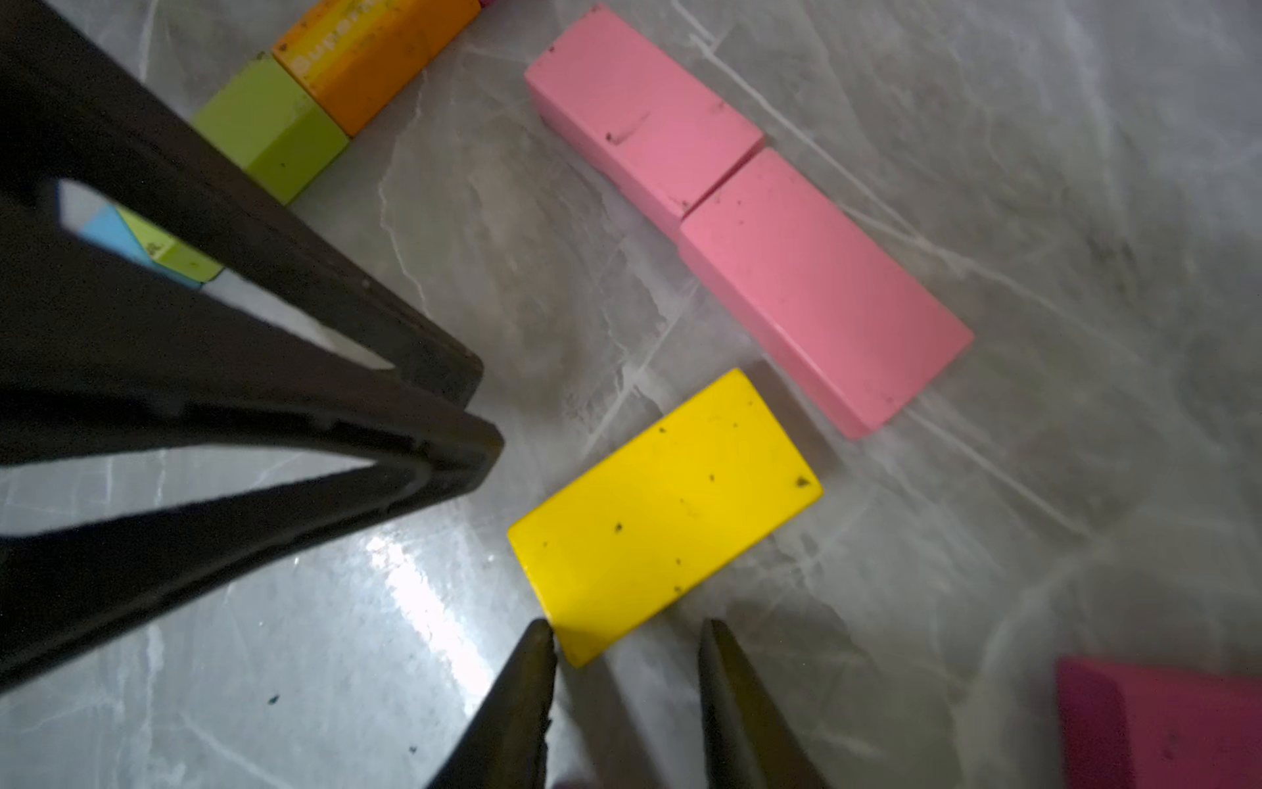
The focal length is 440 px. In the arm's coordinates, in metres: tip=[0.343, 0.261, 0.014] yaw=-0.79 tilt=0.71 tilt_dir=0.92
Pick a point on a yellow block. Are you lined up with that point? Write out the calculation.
Yellow block: pixel (666, 513)
Spot straight below the gripper: (632, 638)
Error right in the picture ~ 0.009 m
Error up in the picture ~ 0.026 m
Picture right, in the arm's axes = (cos(yaw), sin(yaw)) = (cos(-0.79), sin(-0.79)) = (0.704, -0.710)
Picture up, in the arm's axes = (-sin(yaw), cos(yaw)) = (0.710, 0.704)
Move = error right * picture right + error up * picture up = 0.009 * (0.704, -0.710) + 0.026 * (0.710, 0.704) = (0.025, 0.012) m
New position = tip + move = (0.343, 0.261) + (0.025, 0.012) = (0.368, 0.273) m
Distance to move = sqrt(0.025**2 + 0.012**2) = 0.028 m
Lined up (within 0.02 m)? 0.028 >= 0.02, so no
